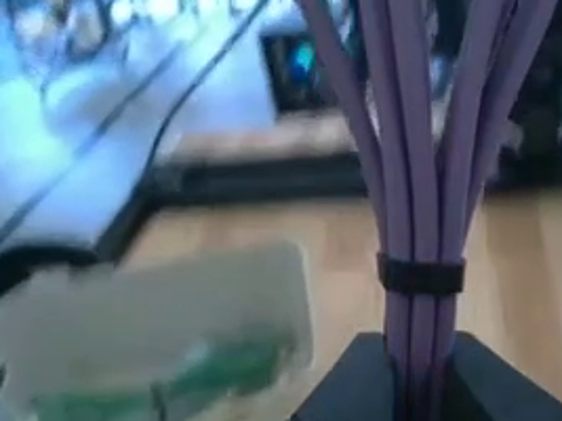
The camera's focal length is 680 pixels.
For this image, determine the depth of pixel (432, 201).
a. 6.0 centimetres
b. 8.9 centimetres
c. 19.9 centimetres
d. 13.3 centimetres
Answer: b
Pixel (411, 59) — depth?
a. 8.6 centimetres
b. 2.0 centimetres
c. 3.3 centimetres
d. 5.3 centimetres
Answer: a
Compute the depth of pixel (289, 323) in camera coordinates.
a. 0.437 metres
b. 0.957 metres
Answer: a
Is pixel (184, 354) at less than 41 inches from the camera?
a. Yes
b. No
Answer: a
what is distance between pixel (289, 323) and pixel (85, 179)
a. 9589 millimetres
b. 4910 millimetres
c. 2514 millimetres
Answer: c
